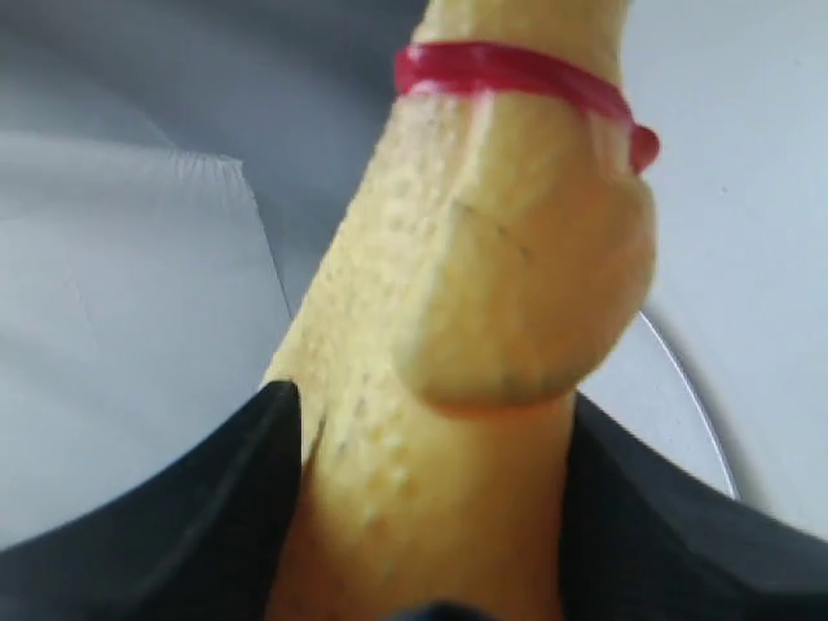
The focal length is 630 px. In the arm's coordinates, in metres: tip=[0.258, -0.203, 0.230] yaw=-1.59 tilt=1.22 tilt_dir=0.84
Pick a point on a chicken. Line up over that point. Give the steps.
Chicken: pixel (430, 505)
Where the gripper would land: right of the picture
Offset right in the picture ~ 0.028 m (as if seen from straight overhead; perspective puts the point's pixel left of the landing spot)
Offset up in the picture ~ -0.007 m
Picture right, in the arm's axes = (cos(yaw), sin(yaw)) = (cos(-1.59), sin(-1.59)) = (-0.019, -1.000)
Picture up, in the arm's axes = (-sin(yaw), cos(yaw)) = (1.000, -0.019)
Move = offset right * picture right + offset up * picture up = 0.028 * (-0.019, -1.000) + (-0.007) * (1.000, -0.019) = (-0.008, -0.028) m
Target = tip + move = (0.258, -0.203) + (-0.008, -0.028) = (0.250, -0.231) m
Distance to move = sqrt((-0.008)**2 + (-0.028)**2) = 0.029 m
Lined up already (within 0.02 m)? 0.029 >= 0.02, so no
